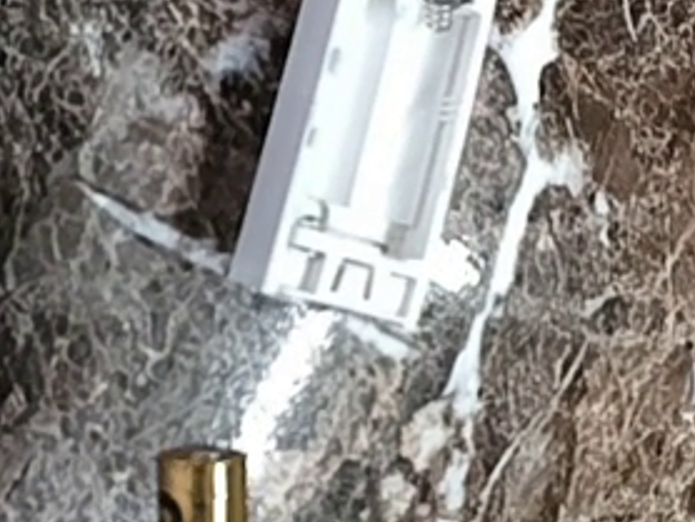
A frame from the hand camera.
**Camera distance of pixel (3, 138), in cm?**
14

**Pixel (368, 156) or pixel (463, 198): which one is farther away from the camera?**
pixel (463, 198)

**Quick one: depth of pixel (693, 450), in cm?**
21

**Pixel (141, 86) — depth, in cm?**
15

